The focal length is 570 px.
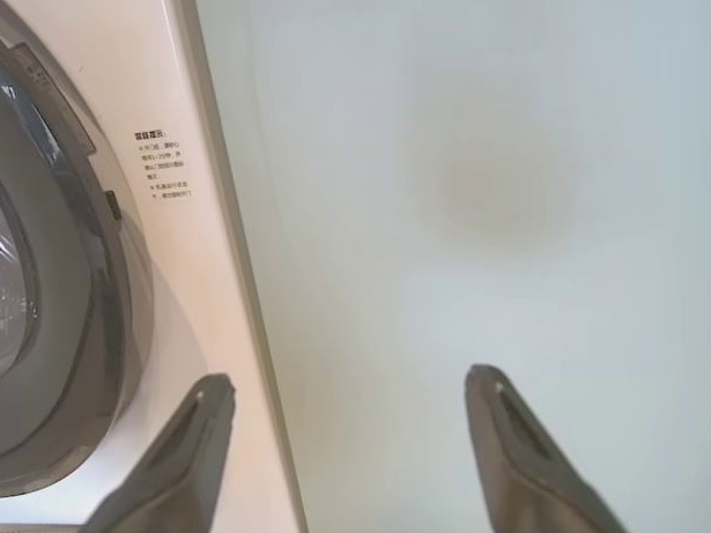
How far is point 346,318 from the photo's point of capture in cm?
42.7

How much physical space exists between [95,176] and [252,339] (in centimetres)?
16.3

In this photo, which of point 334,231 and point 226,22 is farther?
point 334,231

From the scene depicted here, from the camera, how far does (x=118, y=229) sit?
396 millimetres

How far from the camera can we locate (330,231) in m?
0.400

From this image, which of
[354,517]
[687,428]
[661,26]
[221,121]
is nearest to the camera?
[661,26]

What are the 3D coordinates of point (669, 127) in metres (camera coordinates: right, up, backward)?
(0.192, 0.084, -0.351)

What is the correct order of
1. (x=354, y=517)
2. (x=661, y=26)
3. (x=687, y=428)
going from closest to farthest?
(x=661, y=26) → (x=687, y=428) → (x=354, y=517)

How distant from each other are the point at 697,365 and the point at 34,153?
48.8 centimetres

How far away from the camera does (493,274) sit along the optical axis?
0.401 m

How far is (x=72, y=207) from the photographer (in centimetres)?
37.2

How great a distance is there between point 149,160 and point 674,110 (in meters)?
0.337

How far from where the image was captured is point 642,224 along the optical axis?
377 millimetres

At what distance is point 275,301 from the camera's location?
427 mm

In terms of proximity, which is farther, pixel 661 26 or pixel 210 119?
pixel 210 119

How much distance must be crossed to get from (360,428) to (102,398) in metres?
0.208

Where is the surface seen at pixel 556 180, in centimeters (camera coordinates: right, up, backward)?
(13.0, 5.4, -37.0)

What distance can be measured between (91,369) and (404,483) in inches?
11.01

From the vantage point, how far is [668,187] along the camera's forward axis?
14.38 inches

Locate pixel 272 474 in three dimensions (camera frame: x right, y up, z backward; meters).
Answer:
(-0.076, -0.192, -0.503)

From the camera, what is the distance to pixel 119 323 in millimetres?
401

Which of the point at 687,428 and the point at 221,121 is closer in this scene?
the point at 221,121

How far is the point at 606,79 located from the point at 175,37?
261 mm
